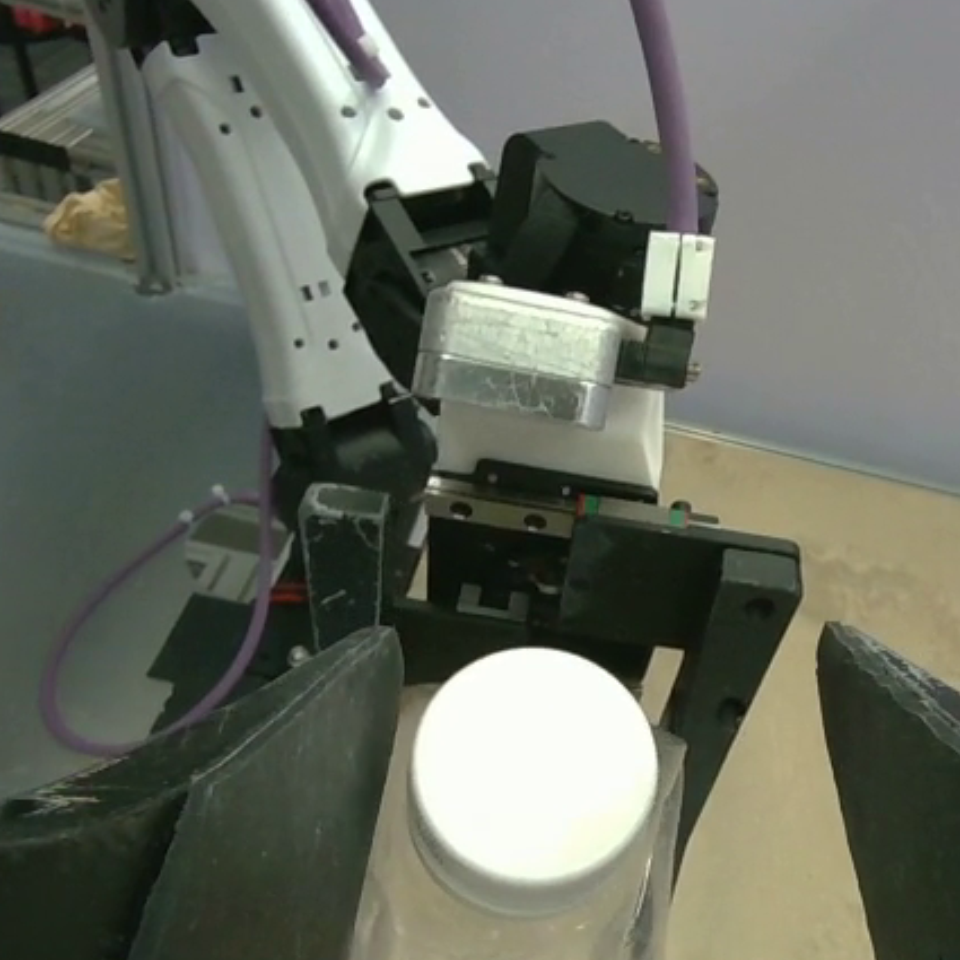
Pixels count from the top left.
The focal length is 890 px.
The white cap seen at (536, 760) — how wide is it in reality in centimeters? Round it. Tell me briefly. It's about 4 cm across.
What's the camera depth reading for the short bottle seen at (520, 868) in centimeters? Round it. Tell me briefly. The depth is 13 cm.
